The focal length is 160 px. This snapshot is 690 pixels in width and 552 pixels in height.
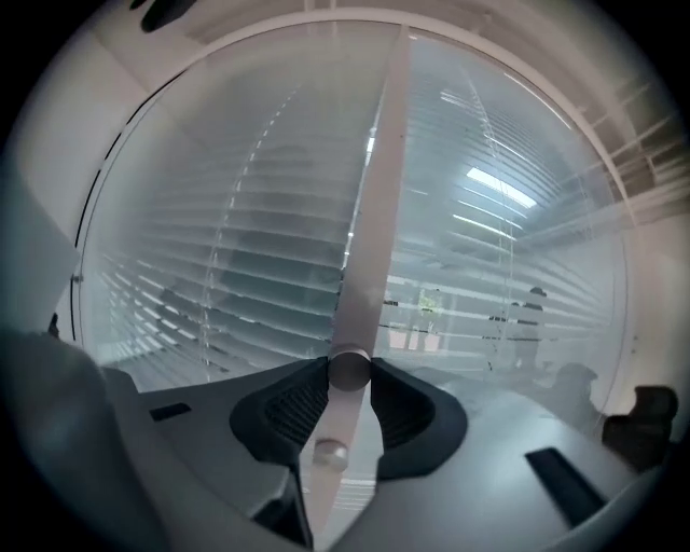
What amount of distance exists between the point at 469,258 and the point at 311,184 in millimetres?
497

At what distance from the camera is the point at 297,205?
41.0 cm

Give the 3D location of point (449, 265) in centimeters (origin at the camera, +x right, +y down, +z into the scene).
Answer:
(27.9, -2.9, 40.7)

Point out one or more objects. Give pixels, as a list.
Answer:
- wand (348, 246)

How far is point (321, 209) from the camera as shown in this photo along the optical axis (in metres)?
0.41

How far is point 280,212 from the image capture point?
0.41m

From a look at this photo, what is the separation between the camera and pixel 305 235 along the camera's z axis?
1.333 feet

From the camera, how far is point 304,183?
1.354ft

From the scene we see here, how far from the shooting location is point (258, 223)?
16.31 inches

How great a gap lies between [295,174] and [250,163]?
190 mm

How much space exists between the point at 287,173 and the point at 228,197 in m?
0.21

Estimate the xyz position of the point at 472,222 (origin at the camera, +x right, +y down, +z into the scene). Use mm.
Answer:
(375, -162, 406)

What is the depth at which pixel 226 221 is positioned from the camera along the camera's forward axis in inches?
16.69

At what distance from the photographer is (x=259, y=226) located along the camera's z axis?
41.4 centimetres
